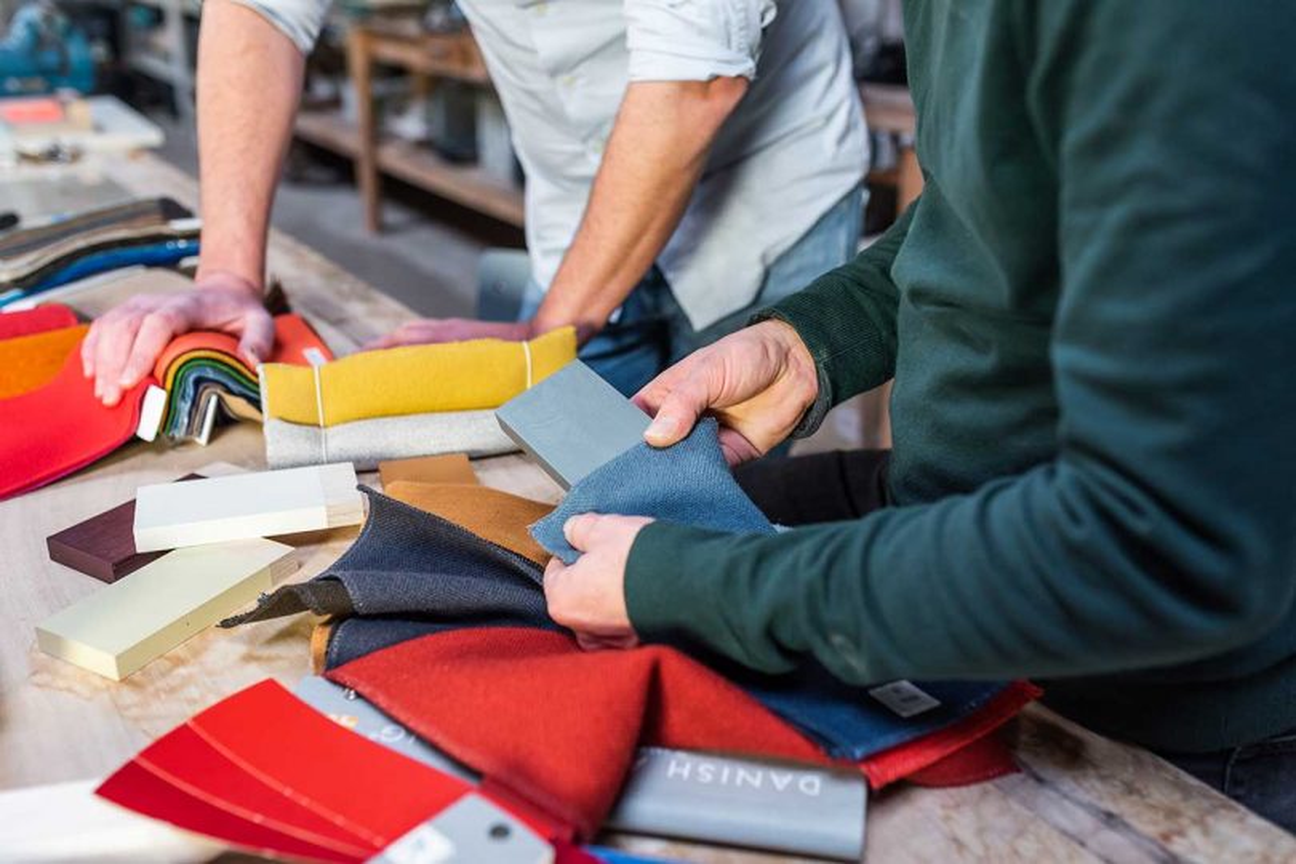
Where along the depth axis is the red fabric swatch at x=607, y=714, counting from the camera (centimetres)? 91.2 centimetres
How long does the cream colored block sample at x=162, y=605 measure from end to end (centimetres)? 15.7 centimetres
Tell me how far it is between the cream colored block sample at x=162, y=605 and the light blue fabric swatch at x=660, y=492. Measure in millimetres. 302 millimetres
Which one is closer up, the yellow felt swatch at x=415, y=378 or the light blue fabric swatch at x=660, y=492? the light blue fabric swatch
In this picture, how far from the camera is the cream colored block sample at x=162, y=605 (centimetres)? 105.4 centimetres
